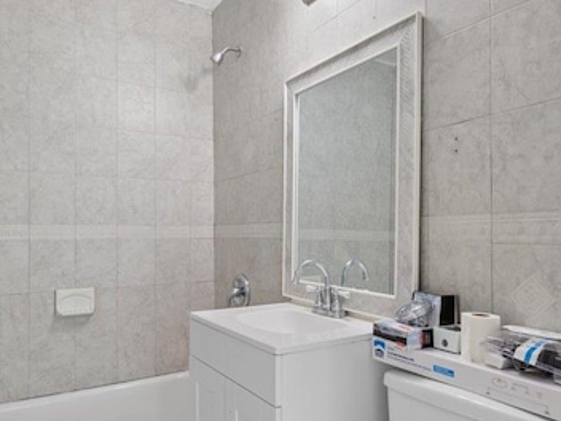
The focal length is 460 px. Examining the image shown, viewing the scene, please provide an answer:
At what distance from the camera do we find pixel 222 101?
2.70 m

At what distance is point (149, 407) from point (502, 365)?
2.01m

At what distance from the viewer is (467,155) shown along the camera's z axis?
130 centimetres

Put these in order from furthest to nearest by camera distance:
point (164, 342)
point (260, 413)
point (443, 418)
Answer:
1. point (164, 342)
2. point (260, 413)
3. point (443, 418)

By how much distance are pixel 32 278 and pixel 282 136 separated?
1415 millimetres

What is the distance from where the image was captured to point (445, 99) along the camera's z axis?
1.37 m

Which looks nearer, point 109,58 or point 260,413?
point 260,413

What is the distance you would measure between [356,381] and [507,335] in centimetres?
45

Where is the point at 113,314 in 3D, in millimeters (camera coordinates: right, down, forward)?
(-894, 565, 2448)

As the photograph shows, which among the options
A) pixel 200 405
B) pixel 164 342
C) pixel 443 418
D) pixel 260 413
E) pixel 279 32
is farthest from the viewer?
pixel 164 342

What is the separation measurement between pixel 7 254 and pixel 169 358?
1.01 m

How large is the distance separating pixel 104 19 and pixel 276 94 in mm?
1084

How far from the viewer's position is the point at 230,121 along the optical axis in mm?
2597

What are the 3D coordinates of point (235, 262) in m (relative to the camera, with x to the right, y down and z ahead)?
(-0.25, 0.29, 2.51)

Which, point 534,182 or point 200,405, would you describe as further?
point 200,405

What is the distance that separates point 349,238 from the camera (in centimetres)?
172

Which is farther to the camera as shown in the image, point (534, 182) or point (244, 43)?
point (244, 43)

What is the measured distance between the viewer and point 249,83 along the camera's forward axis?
7.88 feet

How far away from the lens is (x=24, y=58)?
90.8 inches

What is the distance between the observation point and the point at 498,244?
3.96ft

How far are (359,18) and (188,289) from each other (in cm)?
171

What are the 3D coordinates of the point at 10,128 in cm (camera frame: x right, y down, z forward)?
(-130, -39, 225)

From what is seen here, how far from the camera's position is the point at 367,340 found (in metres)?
1.33
